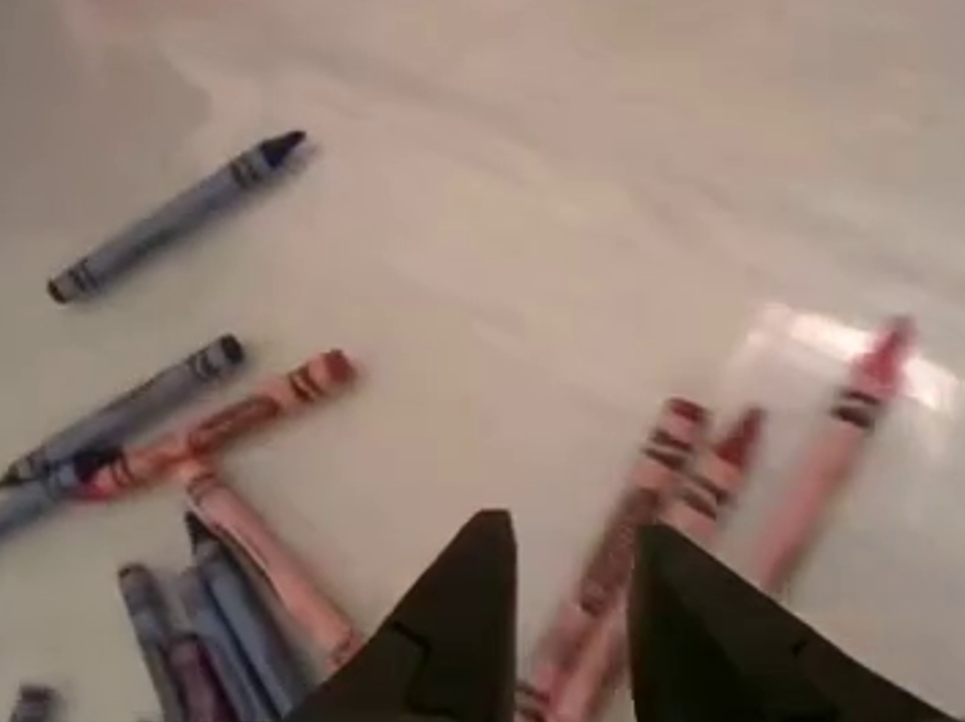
Could the gripper sweep through the whole left half of the photo and hit the red crayon at (703, 499)? Format: JSON

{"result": "no"}

In a photo editor, should I drag the dark blue crayon at (258, 162) right or left to bring it horizontally closer to the red crayon at (703, 499)? Format: JSON

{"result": "right"}

If the pink crayon at (222, 510) were pushed to the left in the image, would it end up nearer the photo's centre? Format: JSON

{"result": "no"}

From which side should air be blown at the pink crayon at (222, 510) to move it away from the photo's middle, right or left? Format: JSON

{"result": "right"}

Swiping the dark blue crayon at (258, 162) toward the gripper: left or right, from the camera's view? Format: JSON

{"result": "right"}

